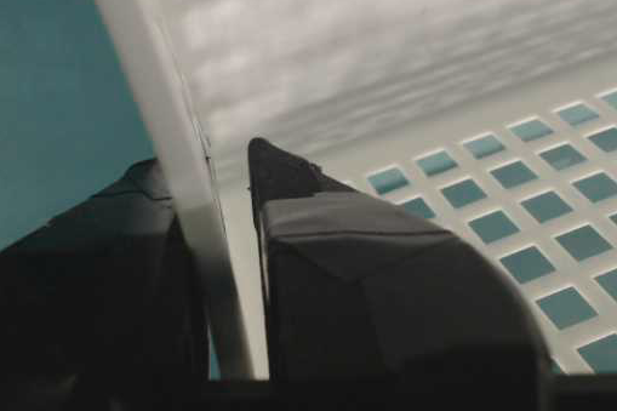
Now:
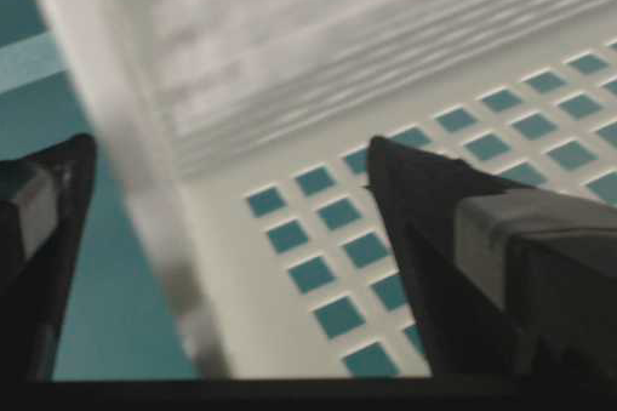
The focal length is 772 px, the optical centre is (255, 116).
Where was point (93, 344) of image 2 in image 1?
out of view
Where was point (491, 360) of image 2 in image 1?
on the gripper
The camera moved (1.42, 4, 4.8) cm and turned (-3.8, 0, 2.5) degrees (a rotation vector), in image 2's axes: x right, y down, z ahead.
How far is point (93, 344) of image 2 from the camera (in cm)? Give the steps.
In image 1: out of view, so can't triangulate
Depth ~ 26.3 cm
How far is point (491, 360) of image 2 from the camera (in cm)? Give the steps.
In image 1: it moves with the camera, so can't triangulate
Depth ~ 12.2 cm
